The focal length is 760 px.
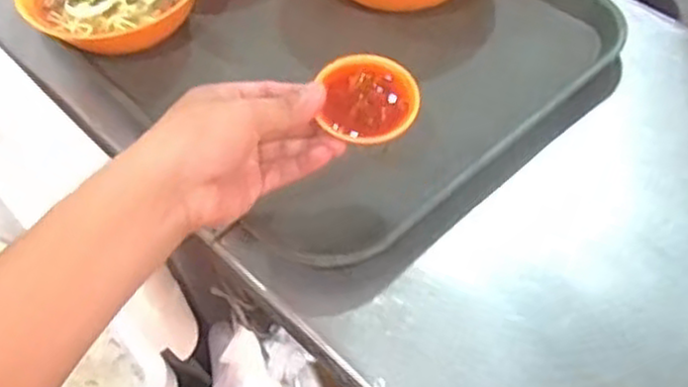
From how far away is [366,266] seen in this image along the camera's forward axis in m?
0.498

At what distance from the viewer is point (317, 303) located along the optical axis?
49.1 cm

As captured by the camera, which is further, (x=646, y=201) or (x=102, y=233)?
(x=646, y=201)

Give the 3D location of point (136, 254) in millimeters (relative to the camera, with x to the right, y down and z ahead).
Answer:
(-112, 33, 409)

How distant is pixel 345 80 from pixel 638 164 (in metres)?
0.230

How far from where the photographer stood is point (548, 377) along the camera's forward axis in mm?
455

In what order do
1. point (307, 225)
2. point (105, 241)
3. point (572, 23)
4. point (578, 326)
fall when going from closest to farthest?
point (105, 241) → point (578, 326) → point (307, 225) → point (572, 23)

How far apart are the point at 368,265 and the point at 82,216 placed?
18.6 cm

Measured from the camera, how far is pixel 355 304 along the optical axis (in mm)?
488

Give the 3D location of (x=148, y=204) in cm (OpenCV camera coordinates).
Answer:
(-10.6, 0.6, 41.4)

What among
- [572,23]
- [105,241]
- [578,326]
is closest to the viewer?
[105,241]

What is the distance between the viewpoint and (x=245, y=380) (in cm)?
62.0

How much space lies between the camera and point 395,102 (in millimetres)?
493

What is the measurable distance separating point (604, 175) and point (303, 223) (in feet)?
0.728

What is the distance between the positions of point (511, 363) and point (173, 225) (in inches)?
8.62

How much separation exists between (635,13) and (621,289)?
25.4 centimetres

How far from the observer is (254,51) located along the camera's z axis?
0.648 m

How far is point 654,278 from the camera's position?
1.601 feet

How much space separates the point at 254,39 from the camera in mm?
652

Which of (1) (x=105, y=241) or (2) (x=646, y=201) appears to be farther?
(2) (x=646, y=201)

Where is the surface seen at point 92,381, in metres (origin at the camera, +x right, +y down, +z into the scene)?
(-0.299, 0.224, 0.906)

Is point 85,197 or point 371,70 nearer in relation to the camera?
point 85,197
